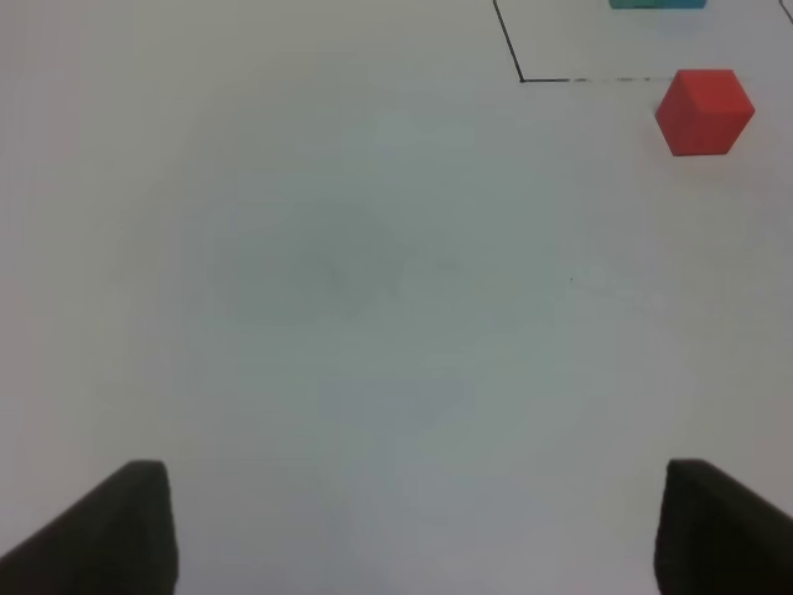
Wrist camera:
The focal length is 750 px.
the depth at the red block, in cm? 47.6
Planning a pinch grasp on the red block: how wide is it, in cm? 6.5
